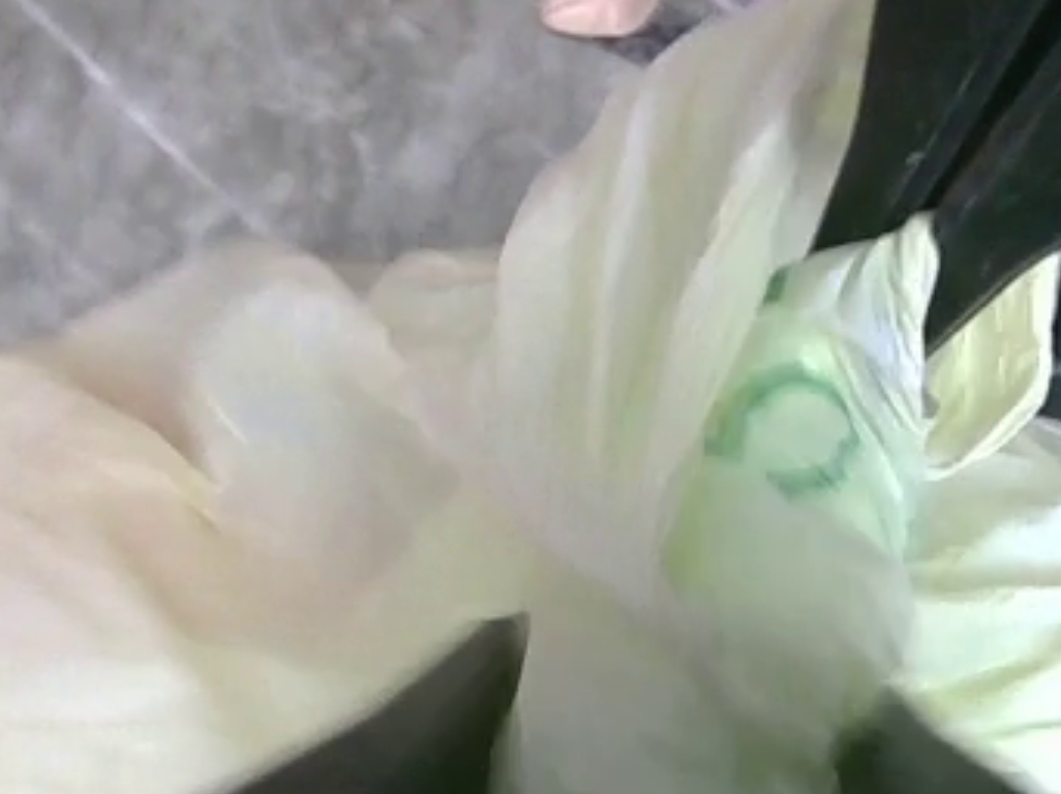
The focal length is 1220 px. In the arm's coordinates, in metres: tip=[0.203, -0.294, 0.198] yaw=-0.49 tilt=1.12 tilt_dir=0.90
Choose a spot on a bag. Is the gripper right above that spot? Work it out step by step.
Bag: pixel (141, 550)
Going straight down, the gripper lands at: (664, 657)
Gap right in the image ≈ -0.065 m
Gap up in the image ≈ 0.018 m
Image right, in the arm's axes = (cos(yaw), sin(yaw)) = (cos(-0.49), sin(-0.49)) = (0.882, -0.471)
Image up, in the arm's axes = (-sin(yaw), cos(yaw)) = (0.471, 0.882)
Move = gap right × image right + gap up × image up = -0.065 × (0.882, -0.471) + 0.018 × (0.471, 0.882) = (-0.049, 0.046) m
Target = tip + move = (0.203, -0.294) + (-0.049, 0.046) = (0.154, -0.248) m
Length of the move = √((-0.049)² + 0.046²) = 0.067 m
Lined up (within 0.02 m)? 0.067 ≥ 0.02, so no
